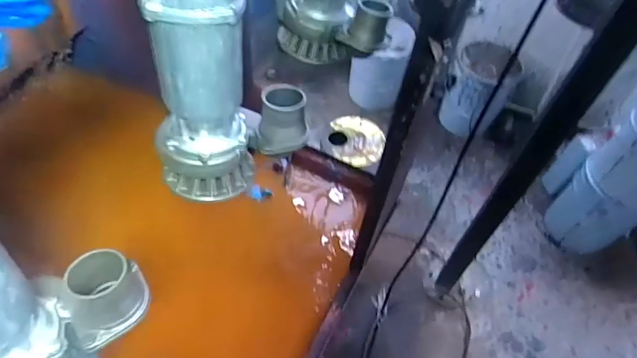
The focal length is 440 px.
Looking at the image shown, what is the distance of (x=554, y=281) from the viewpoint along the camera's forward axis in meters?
1.775

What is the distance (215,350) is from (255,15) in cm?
150.0

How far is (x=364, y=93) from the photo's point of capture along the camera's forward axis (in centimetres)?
217.0

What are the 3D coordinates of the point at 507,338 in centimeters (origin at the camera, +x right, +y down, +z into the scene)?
(70.6, 59.4, 163.9)

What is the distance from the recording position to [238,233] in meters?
1.267

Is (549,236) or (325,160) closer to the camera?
(325,160)

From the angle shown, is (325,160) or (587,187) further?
(587,187)

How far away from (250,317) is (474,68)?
150.9cm

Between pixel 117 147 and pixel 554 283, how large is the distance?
1706mm

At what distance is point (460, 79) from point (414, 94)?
58.65 inches

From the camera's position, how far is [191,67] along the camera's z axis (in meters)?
0.602

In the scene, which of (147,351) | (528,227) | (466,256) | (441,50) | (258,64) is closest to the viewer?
(441,50)

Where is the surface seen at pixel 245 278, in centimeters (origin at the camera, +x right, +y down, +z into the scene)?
(-20.7, 28.0, 123.8)

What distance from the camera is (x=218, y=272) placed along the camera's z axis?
1.245m

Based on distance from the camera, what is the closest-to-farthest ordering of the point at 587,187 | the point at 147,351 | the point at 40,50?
the point at 147,351
the point at 40,50
the point at 587,187

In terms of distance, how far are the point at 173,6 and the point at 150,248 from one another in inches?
33.91

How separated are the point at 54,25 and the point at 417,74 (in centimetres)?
113.2

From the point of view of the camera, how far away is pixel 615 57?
0.807 metres

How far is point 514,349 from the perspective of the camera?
5.297ft

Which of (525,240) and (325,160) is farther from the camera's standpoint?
(525,240)

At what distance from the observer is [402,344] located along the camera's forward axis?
1.529m

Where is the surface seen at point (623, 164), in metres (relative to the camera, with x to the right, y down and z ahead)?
(1.073, -0.050, 1.544)

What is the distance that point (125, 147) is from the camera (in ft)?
4.470
